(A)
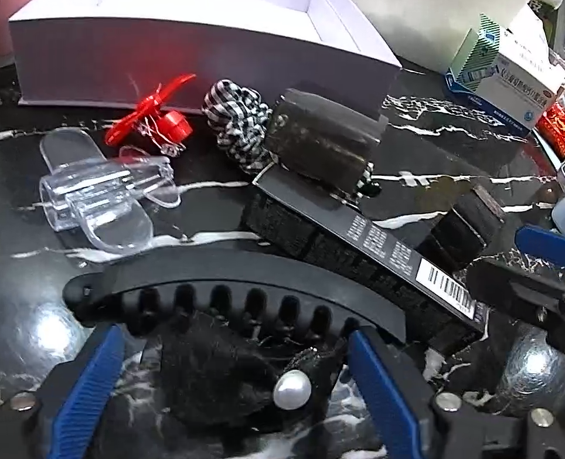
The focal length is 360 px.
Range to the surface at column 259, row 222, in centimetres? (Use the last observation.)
Roughly 15.2cm
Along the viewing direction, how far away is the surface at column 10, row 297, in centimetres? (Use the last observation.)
Roughly 10.8cm
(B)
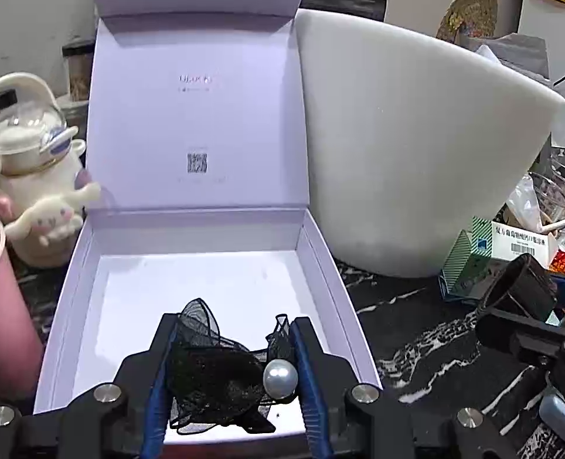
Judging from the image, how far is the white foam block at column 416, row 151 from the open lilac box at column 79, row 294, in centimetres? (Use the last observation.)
Roughly 32.5cm
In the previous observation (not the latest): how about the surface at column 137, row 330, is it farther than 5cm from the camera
Yes
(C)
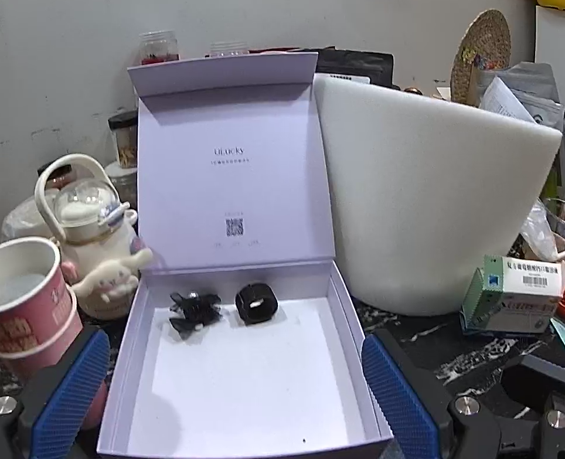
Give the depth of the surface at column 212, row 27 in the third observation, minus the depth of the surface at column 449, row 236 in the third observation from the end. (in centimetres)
35.1cm
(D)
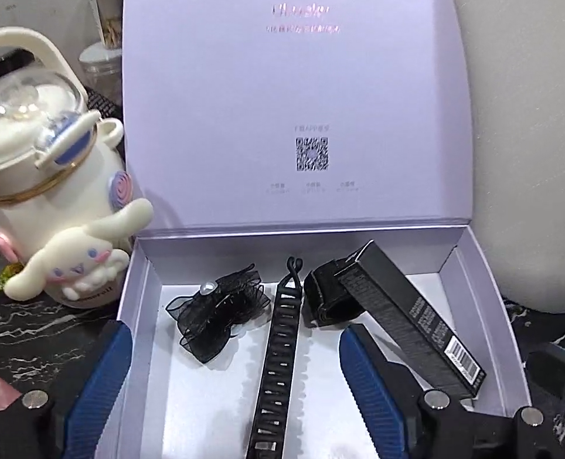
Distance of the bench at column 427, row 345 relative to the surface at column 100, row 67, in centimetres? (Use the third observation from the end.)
Roughly 43.2cm
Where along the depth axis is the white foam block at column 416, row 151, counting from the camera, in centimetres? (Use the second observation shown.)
Roughly 31.1cm
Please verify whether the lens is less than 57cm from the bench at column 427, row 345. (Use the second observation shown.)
Yes
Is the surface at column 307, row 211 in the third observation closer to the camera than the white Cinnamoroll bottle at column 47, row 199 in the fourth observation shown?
No
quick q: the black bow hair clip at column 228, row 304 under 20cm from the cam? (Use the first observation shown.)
Yes
